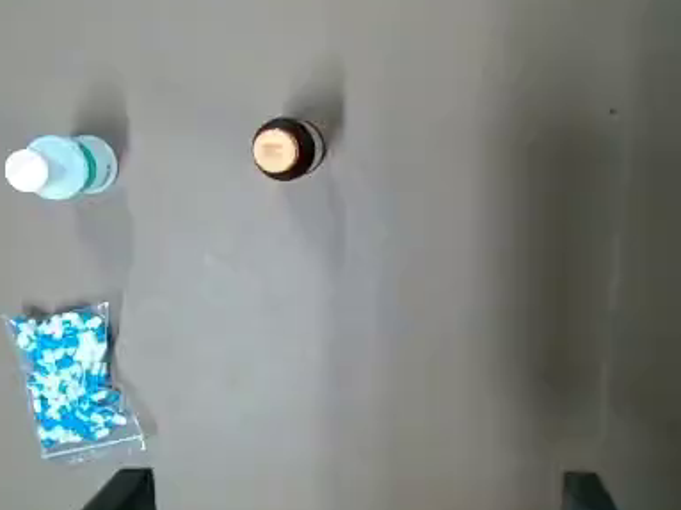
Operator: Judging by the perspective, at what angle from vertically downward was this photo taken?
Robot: About 11°
